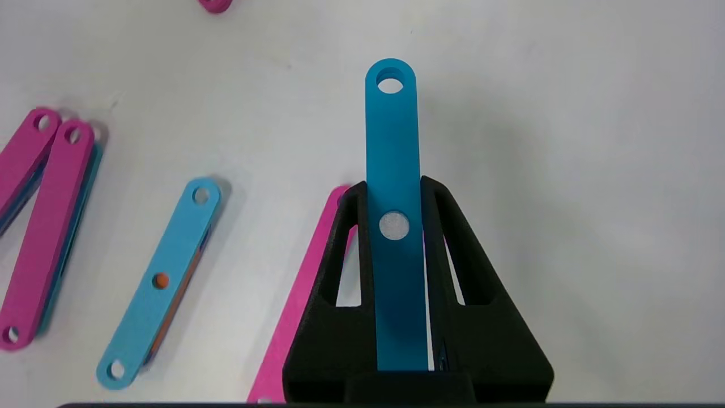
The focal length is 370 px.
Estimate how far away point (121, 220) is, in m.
0.21
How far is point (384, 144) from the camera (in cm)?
13.1
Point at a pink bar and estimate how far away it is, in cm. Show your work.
Location: (31, 279)
Opposite edges: (26, 230), (63, 242)
Size in pixels = √((63 − 26)² + (242 − 230)²) = 39 px
True size ≈ 2.1 cm
Depth = focal length × true size ÷ size in pixels = 370 × 2.1 ÷ 39 = 19.9 cm
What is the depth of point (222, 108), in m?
0.21
